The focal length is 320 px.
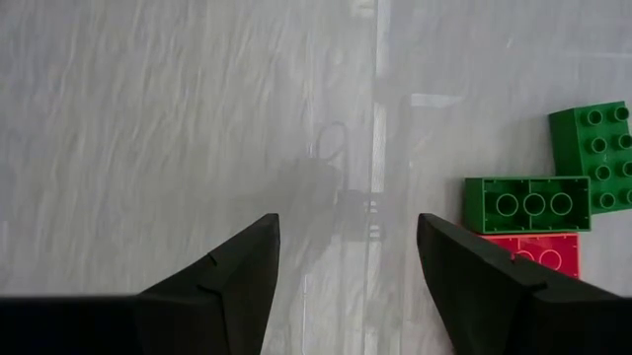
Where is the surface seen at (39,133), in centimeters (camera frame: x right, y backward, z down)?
(-16.9, -19.3, -2.7)

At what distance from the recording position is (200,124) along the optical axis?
7.79 inches

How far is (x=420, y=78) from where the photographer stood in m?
0.204

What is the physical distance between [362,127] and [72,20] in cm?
19.2

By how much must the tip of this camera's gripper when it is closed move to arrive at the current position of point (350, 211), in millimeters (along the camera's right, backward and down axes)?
(10, -91, 2)

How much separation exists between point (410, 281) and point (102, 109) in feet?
0.719

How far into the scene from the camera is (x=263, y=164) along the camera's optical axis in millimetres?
199

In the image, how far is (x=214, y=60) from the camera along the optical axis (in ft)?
0.653

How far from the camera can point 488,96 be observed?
0.206 m

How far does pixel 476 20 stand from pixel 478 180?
0.352 ft

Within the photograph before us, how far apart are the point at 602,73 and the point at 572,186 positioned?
8.8cm

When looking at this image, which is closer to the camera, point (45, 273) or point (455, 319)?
point (455, 319)

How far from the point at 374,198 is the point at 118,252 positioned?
0.528ft

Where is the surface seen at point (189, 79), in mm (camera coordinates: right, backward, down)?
(-79, -198, -61)

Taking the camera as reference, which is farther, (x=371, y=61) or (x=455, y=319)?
(x=371, y=61)

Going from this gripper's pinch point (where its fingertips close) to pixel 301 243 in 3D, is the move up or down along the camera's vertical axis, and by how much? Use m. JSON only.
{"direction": "down", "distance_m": 0.022}

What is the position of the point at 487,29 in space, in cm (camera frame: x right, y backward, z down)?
(11.2, -20.7, -9.7)

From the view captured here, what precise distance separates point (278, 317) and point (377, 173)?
10.9 cm

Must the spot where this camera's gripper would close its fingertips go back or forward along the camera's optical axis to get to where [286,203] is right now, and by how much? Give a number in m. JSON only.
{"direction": "forward", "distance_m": 0.090}

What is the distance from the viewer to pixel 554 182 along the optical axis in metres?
0.185

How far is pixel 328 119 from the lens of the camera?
0.660ft

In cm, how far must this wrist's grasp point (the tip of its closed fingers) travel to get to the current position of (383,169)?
10.1

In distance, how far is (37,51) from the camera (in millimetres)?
194

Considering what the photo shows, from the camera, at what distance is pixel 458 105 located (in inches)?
8.07

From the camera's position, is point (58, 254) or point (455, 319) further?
point (58, 254)
